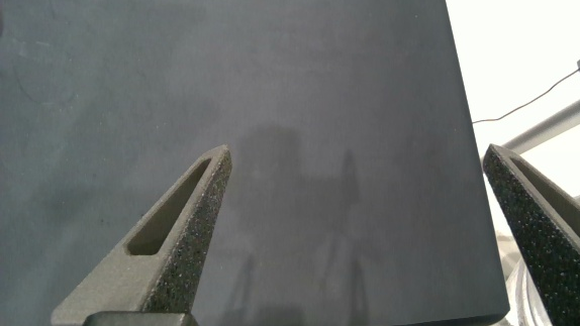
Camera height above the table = 32.2 cm
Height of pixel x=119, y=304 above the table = 24.5 cm
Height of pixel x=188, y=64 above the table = 0.0 cm
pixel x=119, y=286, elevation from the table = 24.2 cm
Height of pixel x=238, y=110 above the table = 0.0 cm
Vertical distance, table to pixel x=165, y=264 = 24.0 cm
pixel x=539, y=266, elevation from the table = 24.0 cm
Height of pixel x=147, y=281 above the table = 24.3 cm
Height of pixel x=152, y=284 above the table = 24.3 cm
